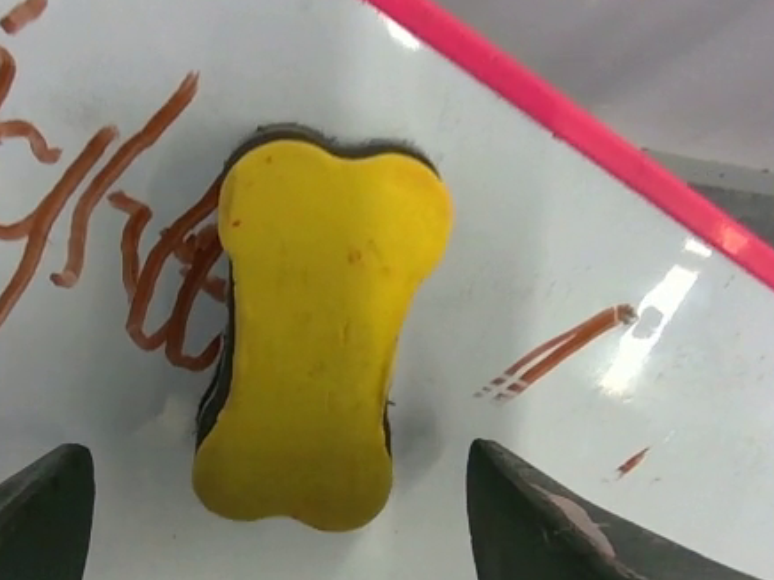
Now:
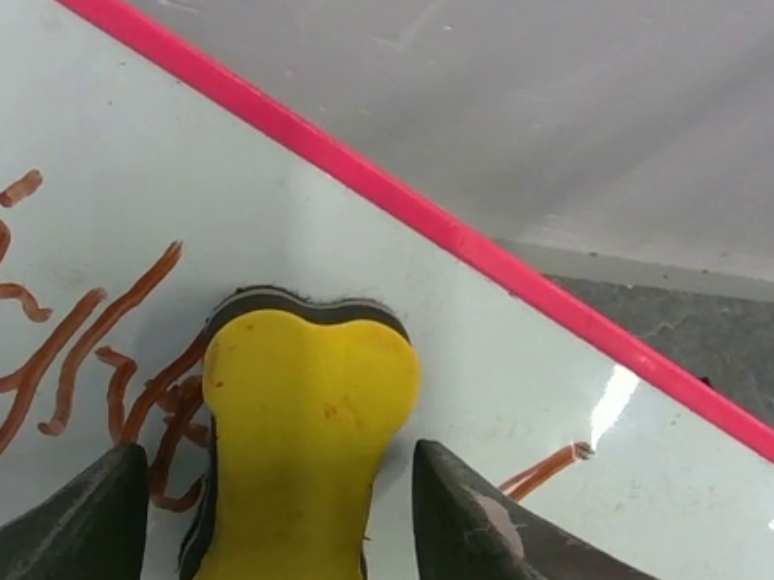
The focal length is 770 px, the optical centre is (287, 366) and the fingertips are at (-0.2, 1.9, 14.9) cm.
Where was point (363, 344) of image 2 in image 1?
[391, 182]
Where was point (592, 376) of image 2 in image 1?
[644, 235]
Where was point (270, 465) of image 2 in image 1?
[289, 312]
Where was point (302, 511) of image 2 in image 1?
[323, 363]
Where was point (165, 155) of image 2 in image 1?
out of view
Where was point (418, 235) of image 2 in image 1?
[456, 67]
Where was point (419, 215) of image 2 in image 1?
[458, 44]
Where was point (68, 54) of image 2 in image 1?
out of view
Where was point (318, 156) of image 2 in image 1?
out of view
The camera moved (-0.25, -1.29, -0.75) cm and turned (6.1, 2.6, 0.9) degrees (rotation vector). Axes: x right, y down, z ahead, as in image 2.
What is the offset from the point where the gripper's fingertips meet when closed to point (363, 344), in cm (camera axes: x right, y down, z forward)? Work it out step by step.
In image 1: (391, 182)
Lens distortion: small
Without the rotation = (391, 182) rotated by (-6.1, -2.6, -0.9) degrees = (352, 266)
Disparity in y = 266 − 344 = -78 px
Pixels from centre = 266 − 366 = -100 px
Depth = (focal length × move down − pixels from centre × move ahead) / disparity = (770 × (-1.29) − (-100) × (-0.75)) / (-78) = (-993.3 − 75) / (-78) = -1068.3 / (-78) = 13.7 cm
Right of the camera = (x − centre x) × depth / focal length = (363 − 287) × 13.7 / 770 = 1.4 cm
Down from the camera = (y − centre y) × depth / focal length = (344 − 366) × 13.7 / 770 = -0.4 cm
Offset = (right, down, depth) − fingertips = (1.4, -0.4, 13.7) − (-0.2, 1.9, 14.9) = (1.6, -2.3, -1.2) cm
If I closed now, would that point be between the fingertips? no
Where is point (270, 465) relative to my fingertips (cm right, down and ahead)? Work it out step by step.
In image 1: (289, 312)
Lens distortion: small
Without the rotation = (289, 312) rotated by (-6.1, -2.6, -0.9) degrees = (254, 394)
Disparity in y = 394 − 465 = -71 px
Pixels from centre = 394 − 366 = 28 px
Depth = (focal length × move down − pixels from centre × move ahead) / disparity = (770 × (-1.29) − 28 × (-0.75)) / (-71) = (-993.3 − (-21)) / (-71) = -972.3 / (-71) = 13.7 cm
Right of the camera = (x − centre x) × depth / focal length = (270 − 287) × 13.7 / 770 = -0.3 cm
Down from the camera = (y − centre y) × depth / focal length = (465 − 366) × 13.7 / 770 = 1.8 cm
Offset = (right, down, depth) − fingertips = (-0.3, 1.8, 13.7) − (-0.2, 1.9, 14.9) = (-0.1, -0.1, -1.2) cm
If I closed now, would that point be between the fingertips? yes
